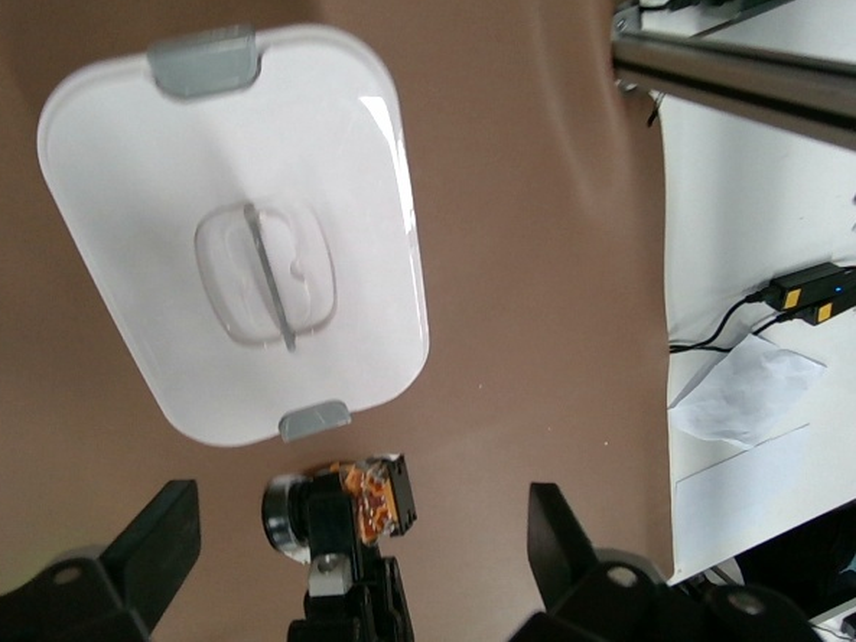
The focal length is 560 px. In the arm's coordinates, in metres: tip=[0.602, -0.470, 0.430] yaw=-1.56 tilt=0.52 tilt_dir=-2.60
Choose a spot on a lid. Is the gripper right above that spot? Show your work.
Lid: at (150, 208)
Going straight down, the gripper lands at: (270, 198)
Error right in the image ~ -0.081 m
Error up in the image ~ 0.002 m
Image right, in the arm's axes = (cos(yaw), sin(yaw)) = (cos(-1.56), sin(-1.56)) = (0.011, -1.000)
Image up, in the arm's axes = (-sin(yaw), cos(yaw)) = (1.000, 0.011)
Move = error right * image right + error up * image up = -0.081 * (0.011, -1.000) + 0.002 * (1.000, 0.011) = (0.001, 0.081) m
Target = tip + move = (0.602, -0.470) + (0.001, 0.081) = (0.603, -0.389) m
Length of the move = sqrt(0.001**2 + 0.081**2) = 0.081 m
Lined up (within 0.02 m)? 0.081 >= 0.02, so no
